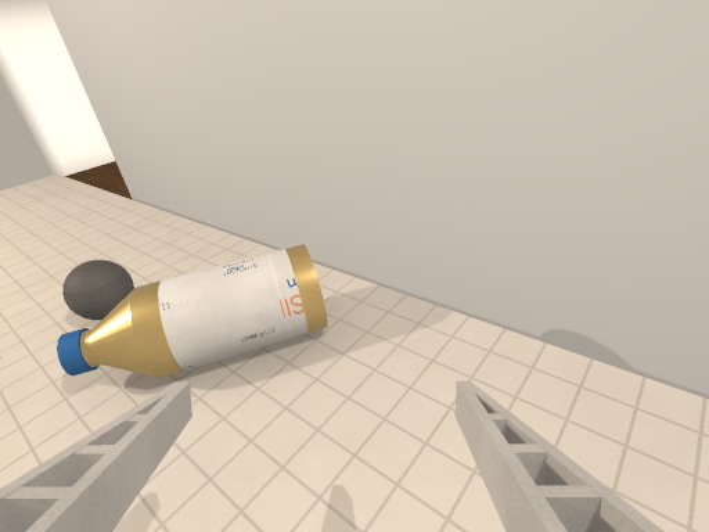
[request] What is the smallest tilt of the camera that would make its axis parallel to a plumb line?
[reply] 59°
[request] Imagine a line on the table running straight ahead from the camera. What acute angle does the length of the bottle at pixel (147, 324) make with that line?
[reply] 76°
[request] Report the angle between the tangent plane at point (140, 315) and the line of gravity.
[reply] 55°
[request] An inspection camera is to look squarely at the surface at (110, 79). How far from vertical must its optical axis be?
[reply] 90°
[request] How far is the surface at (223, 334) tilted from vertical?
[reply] 6°
